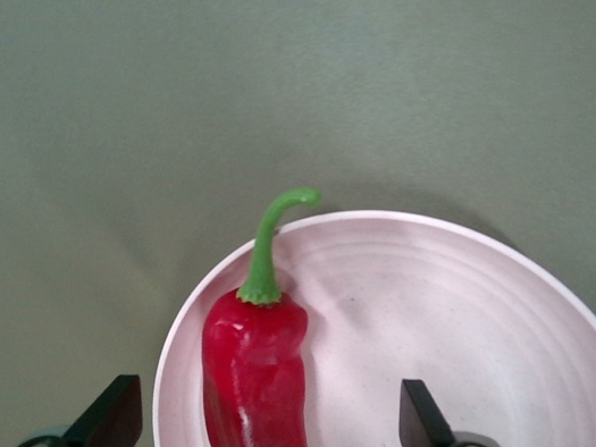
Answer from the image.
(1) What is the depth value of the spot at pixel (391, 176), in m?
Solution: Depth: 0.190 m.
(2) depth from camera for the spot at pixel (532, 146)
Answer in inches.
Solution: That's 6.9 in.
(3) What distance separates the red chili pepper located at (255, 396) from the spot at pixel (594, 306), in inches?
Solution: They're about 5.4 in apart.
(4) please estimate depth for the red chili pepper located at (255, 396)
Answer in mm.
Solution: 168 mm, roughly.
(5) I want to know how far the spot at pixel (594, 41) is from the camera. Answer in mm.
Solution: Roughly 167 mm from the viewpoint.
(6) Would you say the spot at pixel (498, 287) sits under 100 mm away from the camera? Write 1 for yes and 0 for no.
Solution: 0
